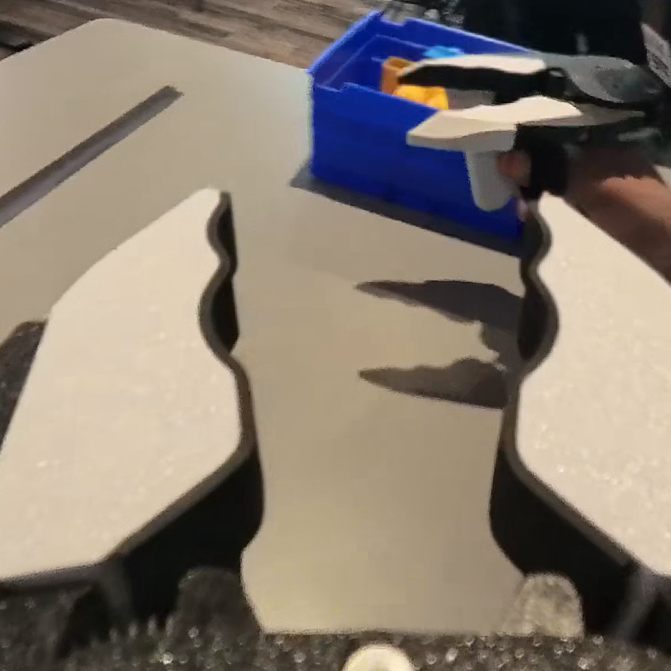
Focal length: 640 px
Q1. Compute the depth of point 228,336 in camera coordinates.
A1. 10.8 cm

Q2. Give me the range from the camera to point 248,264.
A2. 48.0 cm

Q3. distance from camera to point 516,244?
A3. 54.3 cm

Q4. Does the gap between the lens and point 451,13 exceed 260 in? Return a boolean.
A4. false

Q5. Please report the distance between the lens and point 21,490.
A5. 7.3 cm

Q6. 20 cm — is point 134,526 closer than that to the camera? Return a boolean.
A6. true

